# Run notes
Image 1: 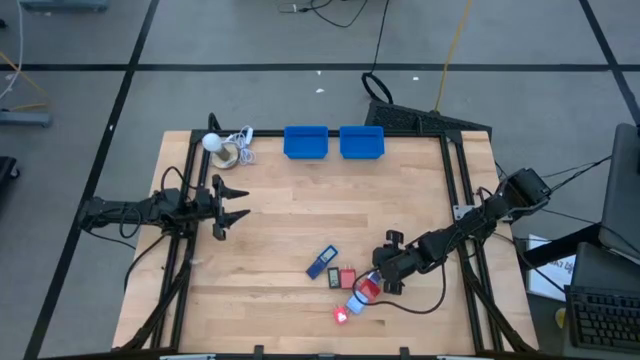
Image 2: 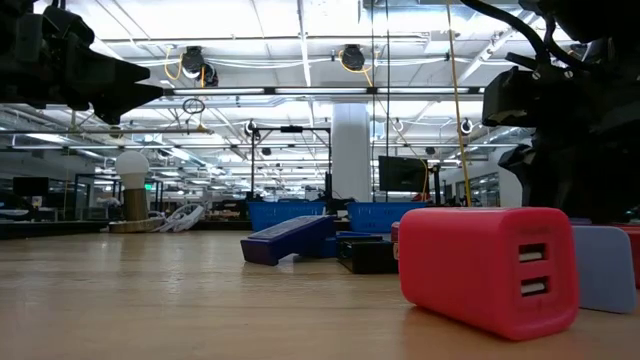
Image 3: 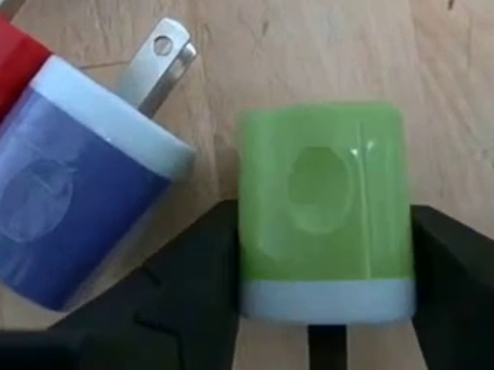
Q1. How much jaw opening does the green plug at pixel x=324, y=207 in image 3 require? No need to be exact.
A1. 1 in

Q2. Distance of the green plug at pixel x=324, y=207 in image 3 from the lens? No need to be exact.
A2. 3 in

